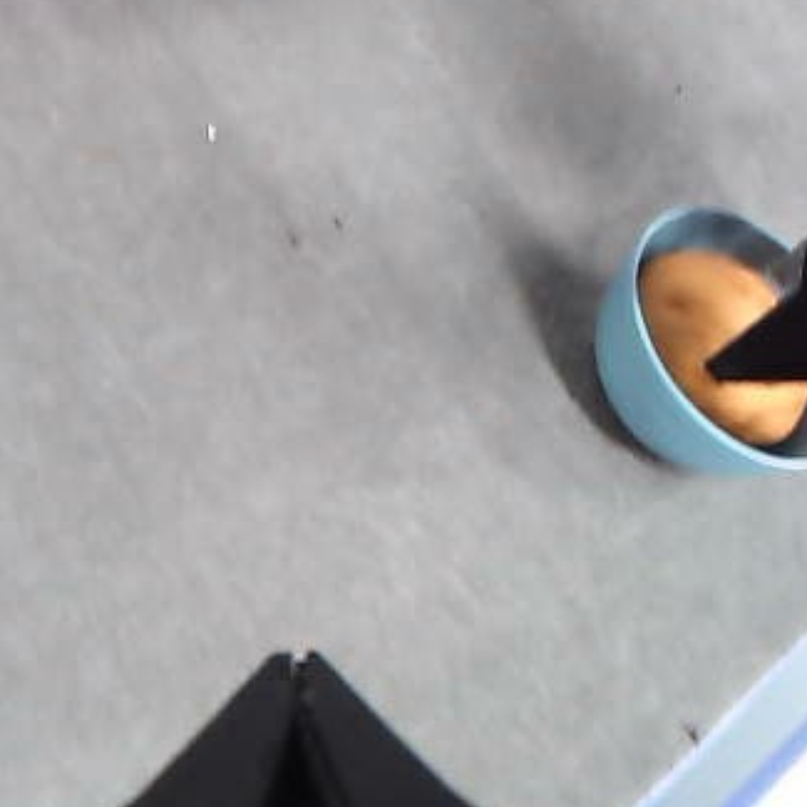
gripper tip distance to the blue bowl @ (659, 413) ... 0.370 metres.
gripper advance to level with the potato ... 0.371 metres.
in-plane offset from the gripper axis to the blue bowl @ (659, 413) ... Right: 0.147 metres, down: 0.070 metres.
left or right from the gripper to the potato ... Right.
